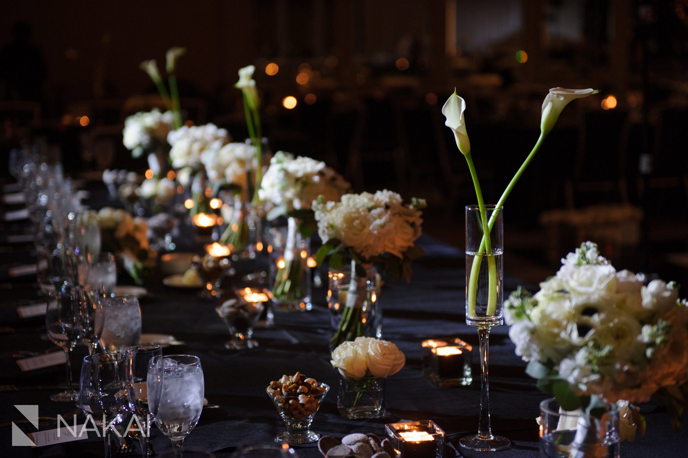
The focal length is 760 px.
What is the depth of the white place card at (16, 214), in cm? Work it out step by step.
Edge pixels: (3, 217), (29, 213)
Actual span ≈ 12.3 cm
Apparent span = √((29 − 3)² + (217 − 213)²) = 26 px
Distance from the camera = focal length × actual span / apparent span = 760 × 12.3 / 26 = 359.5 cm
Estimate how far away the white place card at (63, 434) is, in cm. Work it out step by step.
Edge pixels: (33, 440), (87, 432)
Actual span ≈ 9.4 cm
Apparent span = √((87 − 33)² + (440 − 432)²) = 55 px
Distance from the camera = focal length × actual span / apparent span = 760 × 9.4 / 55 = 129.9 cm
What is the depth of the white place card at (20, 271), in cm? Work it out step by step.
Edge pixels: (7, 272), (36, 268)
Actual span ≈ 10.0 cm
Apparent span = √((36 − 7)² + (272 − 268)²) = 29 px
Distance from the camera = focal length × actual span / apparent span = 760 × 10.0 / 29 = 262.1 cm
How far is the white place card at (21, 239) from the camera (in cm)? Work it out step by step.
Edge pixels: (5, 239), (34, 238)
Actual span ≈ 11.6 cm
Apparent span = √((34 − 5)² + (239 − 238)²) = 29 px
Distance from the camera = focal length × actual span / apparent span = 760 × 11.6 / 29 = 304.0 cm
